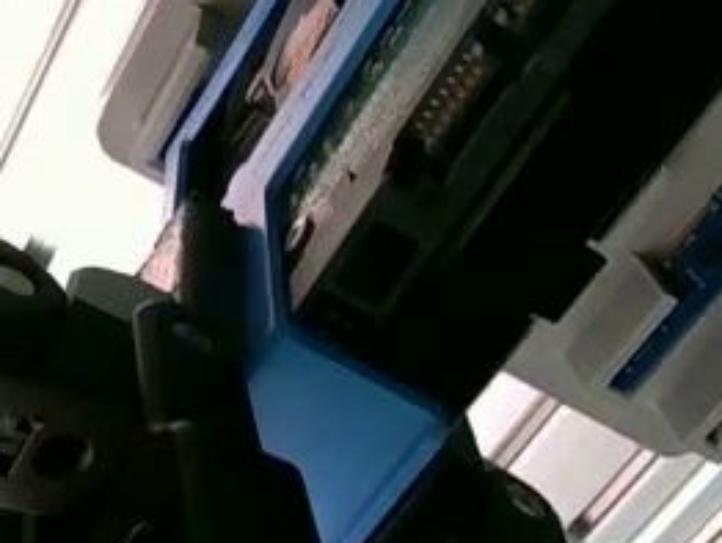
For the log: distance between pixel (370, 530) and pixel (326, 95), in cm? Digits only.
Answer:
6.1
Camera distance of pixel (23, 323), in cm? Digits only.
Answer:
10.2
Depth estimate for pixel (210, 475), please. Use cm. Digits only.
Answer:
8.8
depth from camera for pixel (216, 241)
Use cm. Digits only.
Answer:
14.9
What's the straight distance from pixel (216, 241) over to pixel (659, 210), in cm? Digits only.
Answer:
18.6
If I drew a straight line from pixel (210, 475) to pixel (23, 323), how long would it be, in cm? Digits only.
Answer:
2.7
